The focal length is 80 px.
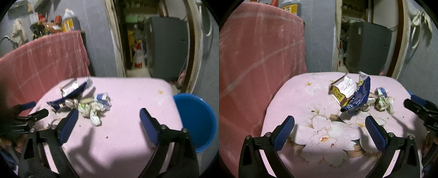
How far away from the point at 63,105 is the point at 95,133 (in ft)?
0.34

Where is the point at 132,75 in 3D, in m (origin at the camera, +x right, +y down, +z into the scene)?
(0.401, -0.190, 1.307)

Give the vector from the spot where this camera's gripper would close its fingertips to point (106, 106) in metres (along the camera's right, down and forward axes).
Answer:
(-0.004, 0.006, 0.050)

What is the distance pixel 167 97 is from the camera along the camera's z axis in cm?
16.1

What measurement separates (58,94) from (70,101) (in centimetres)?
12.6

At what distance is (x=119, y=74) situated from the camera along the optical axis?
2.298ft

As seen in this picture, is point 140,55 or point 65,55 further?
point 140,55

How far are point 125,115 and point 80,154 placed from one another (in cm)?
11.2

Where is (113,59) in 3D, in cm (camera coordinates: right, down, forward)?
(4.5, -21.1, 63.2)

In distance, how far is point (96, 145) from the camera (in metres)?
0.11

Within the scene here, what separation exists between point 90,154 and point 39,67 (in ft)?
1.21

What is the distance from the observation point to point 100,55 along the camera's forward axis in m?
0.63

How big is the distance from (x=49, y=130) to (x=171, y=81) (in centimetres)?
125.9

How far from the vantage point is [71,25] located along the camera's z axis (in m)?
0.45

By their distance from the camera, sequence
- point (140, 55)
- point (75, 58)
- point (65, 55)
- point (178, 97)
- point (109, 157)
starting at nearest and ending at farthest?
point (109, 157) < point (178, 97) < point (65, 55) < point (75, 58) < point (140, 55)

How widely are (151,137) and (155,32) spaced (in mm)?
966

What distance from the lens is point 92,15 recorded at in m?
0.45

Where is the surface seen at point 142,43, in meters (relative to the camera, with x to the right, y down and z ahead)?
(0.617, -0.774, 1.272)

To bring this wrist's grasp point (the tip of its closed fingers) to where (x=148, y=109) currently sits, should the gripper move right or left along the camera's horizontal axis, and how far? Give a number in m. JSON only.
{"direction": "right", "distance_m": 0.080}

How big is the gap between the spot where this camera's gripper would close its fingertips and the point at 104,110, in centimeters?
5.6

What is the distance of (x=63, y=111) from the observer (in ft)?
0.65

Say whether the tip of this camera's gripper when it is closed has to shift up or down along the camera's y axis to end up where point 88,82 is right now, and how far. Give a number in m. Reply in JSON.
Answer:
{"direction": "up", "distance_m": 0.049}

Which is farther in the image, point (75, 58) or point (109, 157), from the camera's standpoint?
point (75, 58)

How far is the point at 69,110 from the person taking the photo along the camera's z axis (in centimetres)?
20.1

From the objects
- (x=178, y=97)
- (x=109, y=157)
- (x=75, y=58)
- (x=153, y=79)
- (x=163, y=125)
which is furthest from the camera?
(x=75, y=58)

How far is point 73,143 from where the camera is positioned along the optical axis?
0.368 ft

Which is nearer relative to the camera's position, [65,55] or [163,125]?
[163,125]
